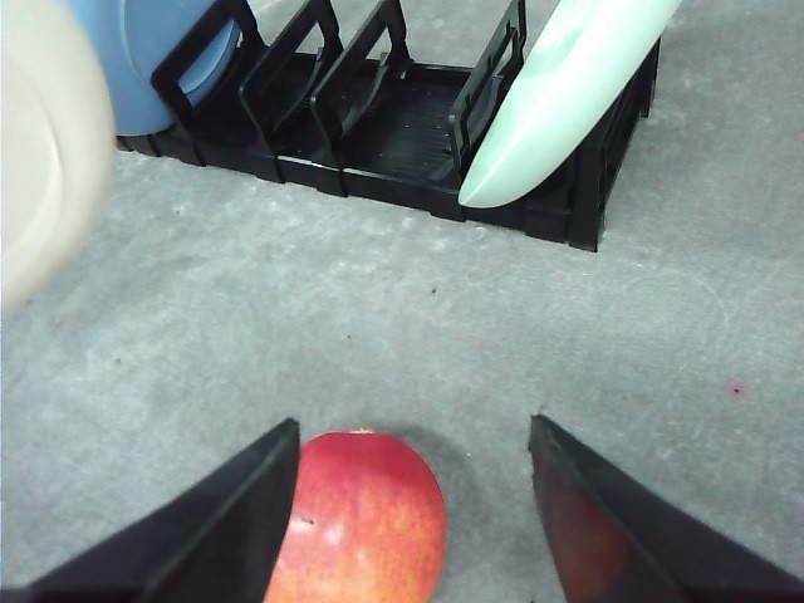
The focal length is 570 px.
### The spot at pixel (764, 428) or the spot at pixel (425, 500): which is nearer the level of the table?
spot at pixel (764, 428)

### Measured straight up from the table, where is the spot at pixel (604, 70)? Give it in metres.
0.129

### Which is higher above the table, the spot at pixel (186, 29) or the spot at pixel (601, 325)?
spot at pixel (186, 29)

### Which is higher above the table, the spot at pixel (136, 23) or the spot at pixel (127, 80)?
spot at pixel (136, 23)

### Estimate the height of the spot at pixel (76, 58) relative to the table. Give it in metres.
0.164

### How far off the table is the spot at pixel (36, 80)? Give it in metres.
0.169

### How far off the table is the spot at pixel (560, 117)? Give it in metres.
0.118

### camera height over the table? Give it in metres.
0.275

